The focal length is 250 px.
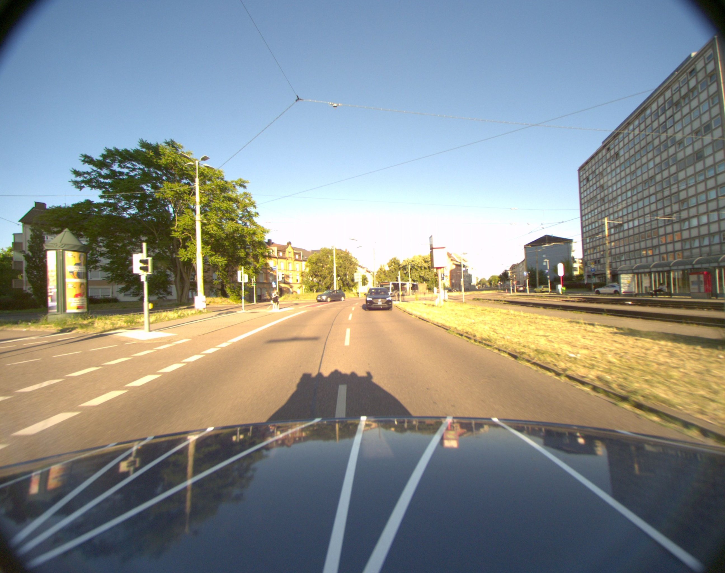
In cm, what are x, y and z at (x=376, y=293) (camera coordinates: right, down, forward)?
(98, 31, 1965)

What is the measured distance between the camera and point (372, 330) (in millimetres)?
10377

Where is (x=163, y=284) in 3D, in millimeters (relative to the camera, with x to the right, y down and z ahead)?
(-23227, -540, 29514)

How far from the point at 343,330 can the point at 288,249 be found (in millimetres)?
63602

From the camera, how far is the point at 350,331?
32.9 feet

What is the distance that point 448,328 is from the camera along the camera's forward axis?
9.70 meters

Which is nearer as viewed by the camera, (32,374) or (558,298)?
(32,374)

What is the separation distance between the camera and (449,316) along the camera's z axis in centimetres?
1399

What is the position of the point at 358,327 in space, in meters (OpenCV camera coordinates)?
(-0.25, 1.64, 11.07)

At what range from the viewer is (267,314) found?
672 inches

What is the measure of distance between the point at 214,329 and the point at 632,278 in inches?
1367

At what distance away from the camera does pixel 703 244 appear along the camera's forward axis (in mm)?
34616

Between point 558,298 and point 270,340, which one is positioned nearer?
point 270,340

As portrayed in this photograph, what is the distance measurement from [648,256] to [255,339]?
212ft

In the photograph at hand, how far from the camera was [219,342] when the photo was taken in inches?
331

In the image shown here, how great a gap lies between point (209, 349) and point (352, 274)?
52.8 m

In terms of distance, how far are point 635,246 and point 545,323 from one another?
188 feet

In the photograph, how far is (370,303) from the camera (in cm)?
1843

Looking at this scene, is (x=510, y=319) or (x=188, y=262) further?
(x=188, y=262)

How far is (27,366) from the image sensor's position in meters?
6.28

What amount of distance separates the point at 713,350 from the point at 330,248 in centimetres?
5759

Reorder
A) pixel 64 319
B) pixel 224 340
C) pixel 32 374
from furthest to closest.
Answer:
pixel 64 319, pixel 224 340, pixel 32 374

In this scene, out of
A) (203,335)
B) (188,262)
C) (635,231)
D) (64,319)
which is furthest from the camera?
(635,231)
